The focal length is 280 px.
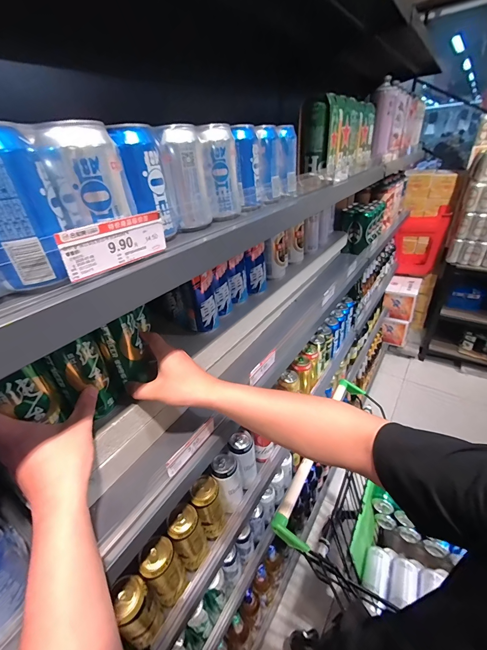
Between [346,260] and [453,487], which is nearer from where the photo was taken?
[453,487]

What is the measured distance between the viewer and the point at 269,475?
2.635ft

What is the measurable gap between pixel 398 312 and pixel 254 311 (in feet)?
6.850

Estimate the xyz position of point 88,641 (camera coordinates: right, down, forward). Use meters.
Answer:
(-0.128, 0.260, 0.234)

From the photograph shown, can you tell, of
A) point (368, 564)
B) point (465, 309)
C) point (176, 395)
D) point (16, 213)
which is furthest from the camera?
point (465, 309)

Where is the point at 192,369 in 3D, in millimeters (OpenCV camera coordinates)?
(-77, 67, 427)

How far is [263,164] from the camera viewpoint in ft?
1.517

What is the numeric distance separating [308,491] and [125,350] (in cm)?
127.1

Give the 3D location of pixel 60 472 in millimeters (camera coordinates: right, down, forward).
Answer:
(-187, 151, 291)

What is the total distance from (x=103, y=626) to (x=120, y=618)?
28.2 cm

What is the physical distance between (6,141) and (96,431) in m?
0.346

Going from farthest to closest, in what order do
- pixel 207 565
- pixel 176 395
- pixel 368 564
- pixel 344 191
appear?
pixel 344 191
pixel 368 564
pixel 207 565
pixel 176 395

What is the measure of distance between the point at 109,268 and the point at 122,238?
0.029 m

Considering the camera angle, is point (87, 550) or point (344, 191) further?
point (344, 191)

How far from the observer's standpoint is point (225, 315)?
0.639 meters

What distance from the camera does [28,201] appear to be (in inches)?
8.18

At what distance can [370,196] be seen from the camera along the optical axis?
1347 mm

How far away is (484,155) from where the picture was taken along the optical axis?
1819mm

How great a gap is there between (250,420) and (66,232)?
315mm

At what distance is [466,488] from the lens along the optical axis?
0.899 feet

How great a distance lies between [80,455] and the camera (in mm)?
310

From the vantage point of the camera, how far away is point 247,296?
0.700 metres

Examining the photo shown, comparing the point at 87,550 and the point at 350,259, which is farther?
the point at 350,259
